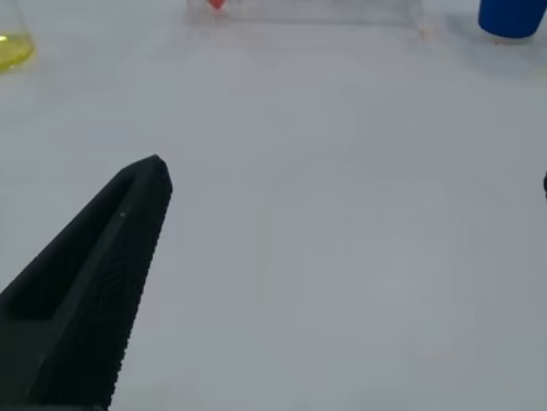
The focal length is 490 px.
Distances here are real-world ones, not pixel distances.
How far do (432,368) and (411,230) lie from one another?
9.1 cm

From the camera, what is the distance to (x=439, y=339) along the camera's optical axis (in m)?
0.246

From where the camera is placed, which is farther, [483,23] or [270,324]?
[483,23]

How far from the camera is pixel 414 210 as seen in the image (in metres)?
0.310

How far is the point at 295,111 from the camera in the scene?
0.394m

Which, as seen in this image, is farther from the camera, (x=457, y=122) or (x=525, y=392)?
(x=457, y=122)

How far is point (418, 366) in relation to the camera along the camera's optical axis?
23.7cm

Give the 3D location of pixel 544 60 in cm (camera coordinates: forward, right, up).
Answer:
(43.6, 25.9, 13.8)

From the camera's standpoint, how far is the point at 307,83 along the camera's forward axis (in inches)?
16.67

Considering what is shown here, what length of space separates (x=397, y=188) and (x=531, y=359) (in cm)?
13.6

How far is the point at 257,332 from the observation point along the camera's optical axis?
0.841 feet

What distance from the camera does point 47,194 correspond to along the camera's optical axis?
0.337 meters

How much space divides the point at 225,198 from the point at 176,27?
0.263 m

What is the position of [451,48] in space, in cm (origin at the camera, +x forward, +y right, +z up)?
(45.9, 17.5, 15.4)

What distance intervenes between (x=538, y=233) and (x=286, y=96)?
0.733 feet

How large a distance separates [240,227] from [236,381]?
100mm

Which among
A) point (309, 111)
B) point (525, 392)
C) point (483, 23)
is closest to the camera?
point (525, 392)

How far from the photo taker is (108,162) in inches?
14.07

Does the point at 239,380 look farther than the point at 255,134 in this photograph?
No

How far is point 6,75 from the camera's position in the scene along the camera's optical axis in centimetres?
44.9

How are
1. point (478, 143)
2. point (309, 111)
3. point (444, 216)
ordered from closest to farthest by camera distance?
1. point (444, 216)
2. point (478, 143)
3. point (309, 111)

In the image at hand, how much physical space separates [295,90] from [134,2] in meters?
0.258

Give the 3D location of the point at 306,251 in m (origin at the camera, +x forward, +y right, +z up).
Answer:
(0.292, 0.021, -0.027)
